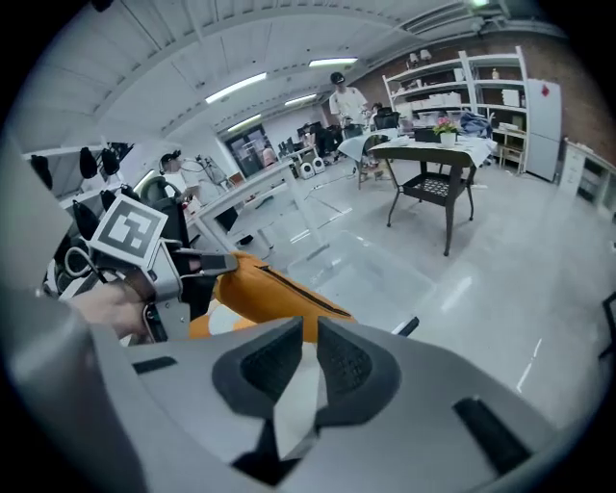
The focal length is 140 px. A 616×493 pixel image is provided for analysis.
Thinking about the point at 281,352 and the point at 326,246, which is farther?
the point at 326,246

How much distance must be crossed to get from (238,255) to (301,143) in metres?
4.839

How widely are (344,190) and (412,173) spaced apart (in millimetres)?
1123

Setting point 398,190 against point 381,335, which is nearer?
point 381,335

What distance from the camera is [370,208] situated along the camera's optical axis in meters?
1.552

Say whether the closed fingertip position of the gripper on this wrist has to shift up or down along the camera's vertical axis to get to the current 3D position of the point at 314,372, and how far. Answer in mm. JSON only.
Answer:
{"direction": "down", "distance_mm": 440}

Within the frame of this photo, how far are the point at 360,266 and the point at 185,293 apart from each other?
0.913 meters

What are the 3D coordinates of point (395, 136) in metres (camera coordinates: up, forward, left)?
(1.206, 1.224, -0.902)

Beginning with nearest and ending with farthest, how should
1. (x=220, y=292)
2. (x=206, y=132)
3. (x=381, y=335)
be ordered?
(x=381, y=335) < (x=220, y=292) < (x=206, y=132)

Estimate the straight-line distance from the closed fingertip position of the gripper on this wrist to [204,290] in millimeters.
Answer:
152

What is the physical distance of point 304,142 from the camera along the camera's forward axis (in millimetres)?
3874

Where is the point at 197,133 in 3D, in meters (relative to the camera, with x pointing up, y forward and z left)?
(3.500, 3.084, 3.502)

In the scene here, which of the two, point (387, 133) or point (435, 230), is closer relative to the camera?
point (435, 230)

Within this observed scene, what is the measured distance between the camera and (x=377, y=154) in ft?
2.723

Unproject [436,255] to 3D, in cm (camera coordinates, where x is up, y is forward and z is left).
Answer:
(-5.7, 81.7, -85.2)

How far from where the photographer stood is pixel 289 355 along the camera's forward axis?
0.086m

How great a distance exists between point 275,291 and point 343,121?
2.226 m

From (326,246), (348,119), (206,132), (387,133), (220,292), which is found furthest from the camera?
(206,132)

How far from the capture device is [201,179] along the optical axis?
1.290 meters

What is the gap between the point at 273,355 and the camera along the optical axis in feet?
0.233

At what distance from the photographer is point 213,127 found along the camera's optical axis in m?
3.582

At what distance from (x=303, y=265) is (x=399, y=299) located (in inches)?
23.82

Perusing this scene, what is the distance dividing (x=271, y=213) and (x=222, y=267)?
67.4 centimetres

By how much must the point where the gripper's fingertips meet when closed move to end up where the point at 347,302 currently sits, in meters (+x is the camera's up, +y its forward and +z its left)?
(-0.285, 0.733, -0.226)

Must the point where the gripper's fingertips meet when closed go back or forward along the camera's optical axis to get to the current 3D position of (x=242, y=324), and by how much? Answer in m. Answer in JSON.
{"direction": "forward", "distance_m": 0.419}

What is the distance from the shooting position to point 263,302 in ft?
0.620

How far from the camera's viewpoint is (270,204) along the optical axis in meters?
0.929
